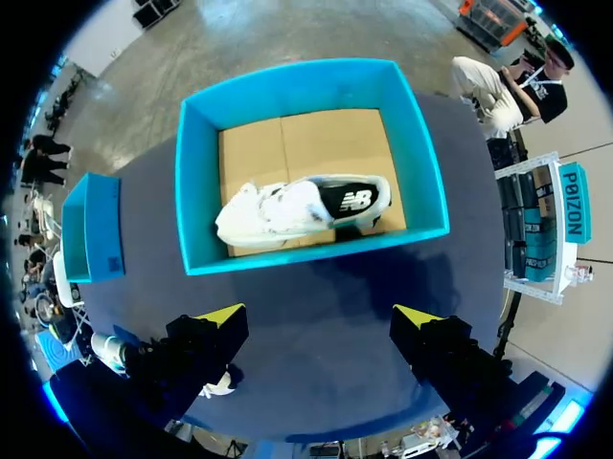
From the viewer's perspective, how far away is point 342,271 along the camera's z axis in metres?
0.38

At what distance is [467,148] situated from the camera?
36.8cm

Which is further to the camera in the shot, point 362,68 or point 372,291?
point 372,291

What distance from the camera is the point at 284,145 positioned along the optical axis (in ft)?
1.21

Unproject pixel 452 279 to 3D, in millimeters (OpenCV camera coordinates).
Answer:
(297, 100, 375)

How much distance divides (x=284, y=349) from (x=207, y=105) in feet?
1.68

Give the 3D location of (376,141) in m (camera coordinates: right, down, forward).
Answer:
(0.115, -0.192, 0.367)

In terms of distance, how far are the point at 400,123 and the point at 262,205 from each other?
0.27m

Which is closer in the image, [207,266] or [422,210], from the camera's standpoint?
[207,266]

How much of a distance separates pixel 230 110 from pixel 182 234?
9.90 inches

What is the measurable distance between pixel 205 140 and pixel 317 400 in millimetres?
642

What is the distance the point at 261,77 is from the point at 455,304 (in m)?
0.60

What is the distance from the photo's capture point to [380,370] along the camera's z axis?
379 millimetres

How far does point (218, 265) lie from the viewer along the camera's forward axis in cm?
24.8

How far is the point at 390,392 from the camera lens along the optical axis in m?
0.38

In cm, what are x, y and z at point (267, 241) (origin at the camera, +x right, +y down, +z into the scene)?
(-8.3, 1.0, 31.0)

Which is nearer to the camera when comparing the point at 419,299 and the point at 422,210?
the point at 422,210

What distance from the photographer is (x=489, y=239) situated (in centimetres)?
37.3

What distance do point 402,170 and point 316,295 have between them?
0.28 metres

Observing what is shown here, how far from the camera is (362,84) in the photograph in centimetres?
28.8

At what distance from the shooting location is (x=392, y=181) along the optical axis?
0.37 m
